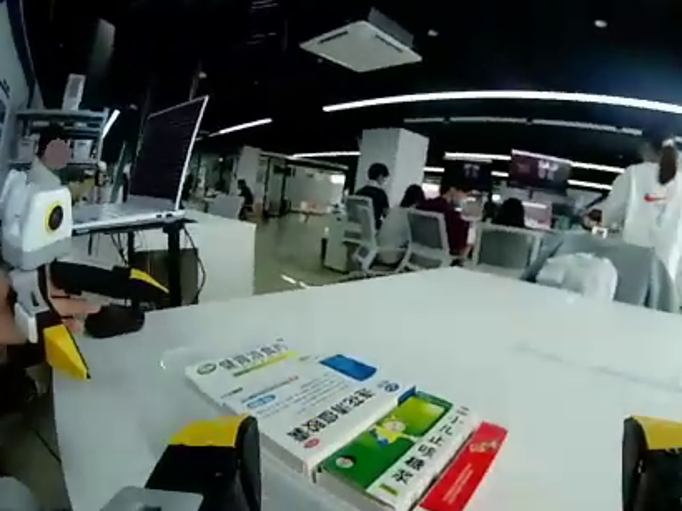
Looking through the camera, pixel (x=488, y=230) is about 2.22 m away.
Relative to the camera, pixel (x=657, y=40) sits at a depth of 1.78 m.
Pixel (x=554, y=292) is at a depth of 0.91 m.
Pixel (x=333, y=50) and pixel (x=391, y=440) sit about 3.99 m from each other.
